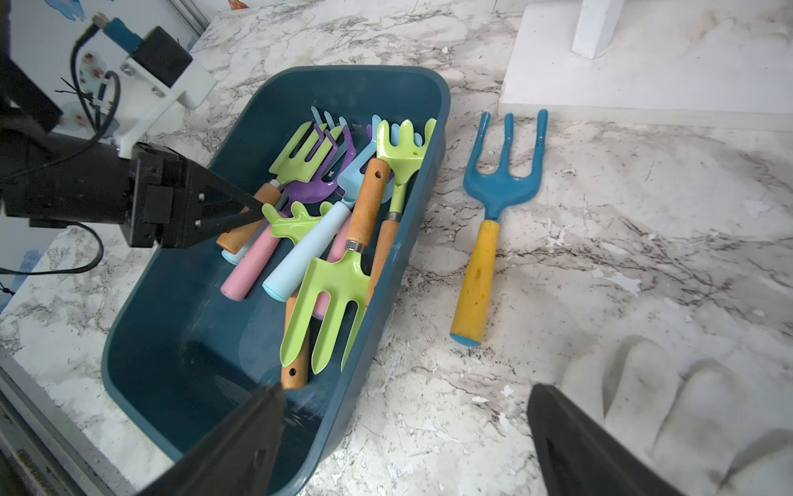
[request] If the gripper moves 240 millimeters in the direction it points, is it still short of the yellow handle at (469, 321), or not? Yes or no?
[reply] No
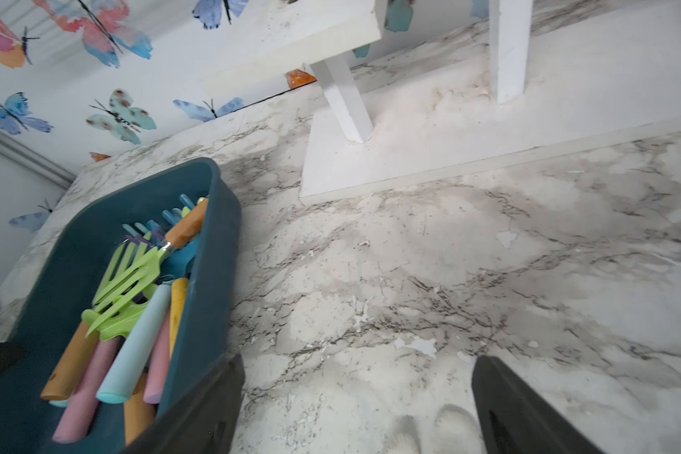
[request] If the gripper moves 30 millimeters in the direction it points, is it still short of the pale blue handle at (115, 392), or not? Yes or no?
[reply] Yes
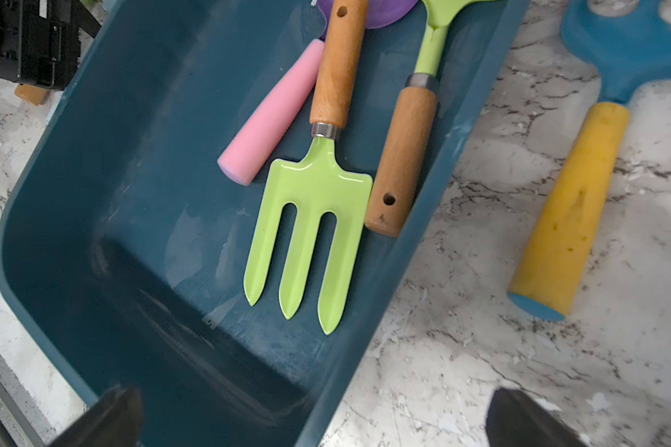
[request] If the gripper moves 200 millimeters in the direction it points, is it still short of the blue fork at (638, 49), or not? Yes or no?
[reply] No
